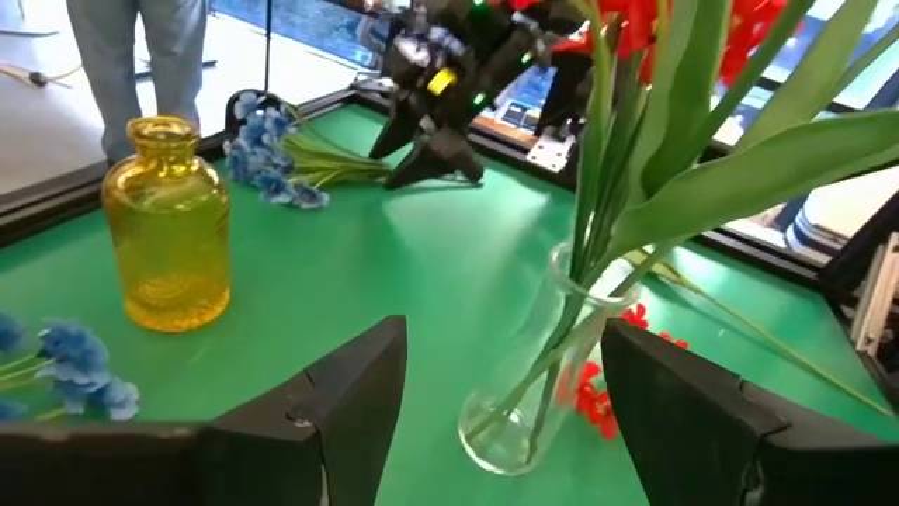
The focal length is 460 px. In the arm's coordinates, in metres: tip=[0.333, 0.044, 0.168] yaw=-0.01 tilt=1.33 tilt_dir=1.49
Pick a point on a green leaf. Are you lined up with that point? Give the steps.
Green leaf: pixel (710, 204)
Spot straight below the gripper: below the picture
Gap right in the picture ≈ 0.064 m
Gap up in the picture ≈ 0.046 m
Picture right, in the arm's axes = (cos(yaw), sin(yaw)) = (cos(-0.01), sin(-0.01)) = (1.000, -0.010)
Picture up, in the arm's axes = (-sin(yaw), cos(yaw)) = (0.010, 1.000)
Move = gap right × picture right + gap up × picture up = 0.064 × (1.000, -0.010) + 0.046 × (0.010, 1.000) = (0.064, 0.045) m
Target = tip + move = (0.333, 0.044) + (0.064, 0.045) = (0.397, 0.089) m
Distance to move = √(0.064² + 0.045²) = 0.078 m
Lined up (within 0.02 m)? 0.078 ≥ 0.02, so no
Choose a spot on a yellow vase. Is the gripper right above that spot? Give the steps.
Yellow vase: pixel (166, 204)
Spot straight below the gripper: below the picture
Gap right in the picture ≈ -0.154 m
Gap up in the picture ≈ 0.148 m
Picture right, in the arm's axes = (cos(yaw), sin(yaw)) = (cos(-0.01), sin(-0.01)) = (1.000, -0.010)
Picture up, in the arm's axes = (-sin(yaw), cos(yaw)) = (0.010, 1.000)
Move = gap right × picture right + gap up × picture up = -0.154 × (1.000, -0.010) + 0.148 × (0.010, 1.000) = (-0.153, 0.150) m
Target = tip + move = (0.333, 0.044) + (-0.153, 0.150) = (0.180, 0.194) m
Distance to move = √((-0.153)² + 0.150²) = 0.214 m
Lined up (within 0.02 m)? 0.214 ≥ 0.02, so no
